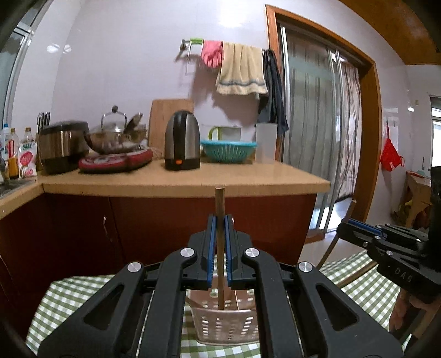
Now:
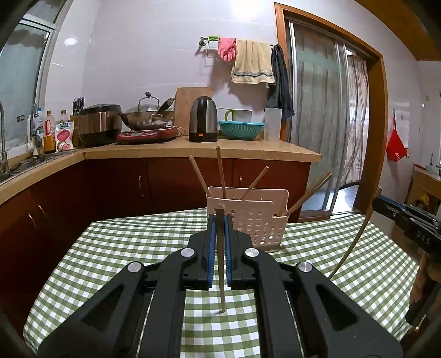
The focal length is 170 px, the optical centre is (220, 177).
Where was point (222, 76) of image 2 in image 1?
[205, 86]
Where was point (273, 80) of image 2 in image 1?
[265, 90]
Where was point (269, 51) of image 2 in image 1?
[260, 57]
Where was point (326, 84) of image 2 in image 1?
[318, 94]
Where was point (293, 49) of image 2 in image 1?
[285, 56]
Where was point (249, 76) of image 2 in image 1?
[238, 85]
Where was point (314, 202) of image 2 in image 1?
hidden
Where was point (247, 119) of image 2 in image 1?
[236, 138]
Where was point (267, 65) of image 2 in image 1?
[259, 73]
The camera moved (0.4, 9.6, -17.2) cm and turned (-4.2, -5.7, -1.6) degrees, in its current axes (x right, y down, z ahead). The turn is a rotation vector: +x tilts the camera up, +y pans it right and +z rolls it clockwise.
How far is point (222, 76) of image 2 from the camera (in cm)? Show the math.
In image 1: (205, 86)
Lens distortion: too large to triangulate
Estimated depth: about 106.4 cm
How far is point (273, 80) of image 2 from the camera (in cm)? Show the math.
In image 1: (265, 90)
Lens distortion: too large to triangulate
Estimated depth: about 97.5 cm
